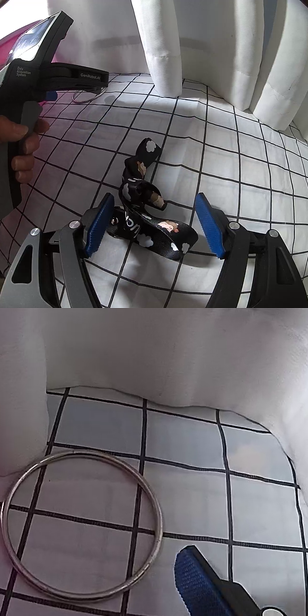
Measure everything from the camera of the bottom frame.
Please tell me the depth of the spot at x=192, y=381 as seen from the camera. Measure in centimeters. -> 18.5 cm
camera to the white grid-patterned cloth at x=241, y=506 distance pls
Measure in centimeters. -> 16.6 cm
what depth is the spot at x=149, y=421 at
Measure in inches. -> 7.2 in
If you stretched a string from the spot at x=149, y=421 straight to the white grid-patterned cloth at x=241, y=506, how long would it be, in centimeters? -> 6.9 cm
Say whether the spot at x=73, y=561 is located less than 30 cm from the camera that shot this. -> yes
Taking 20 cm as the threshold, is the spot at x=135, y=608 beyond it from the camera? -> no
